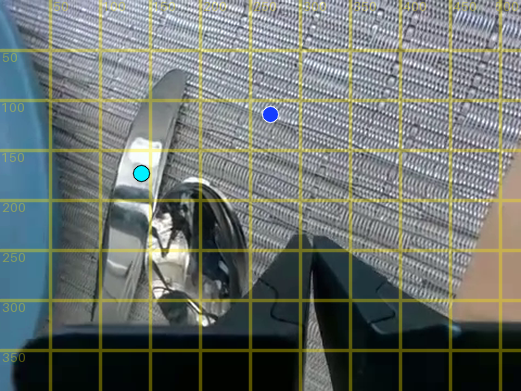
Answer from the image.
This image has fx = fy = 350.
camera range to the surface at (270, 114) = 12.2 centimetres
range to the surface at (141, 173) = 13.7 centimetres
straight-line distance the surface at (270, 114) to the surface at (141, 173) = 5.4 centimetres
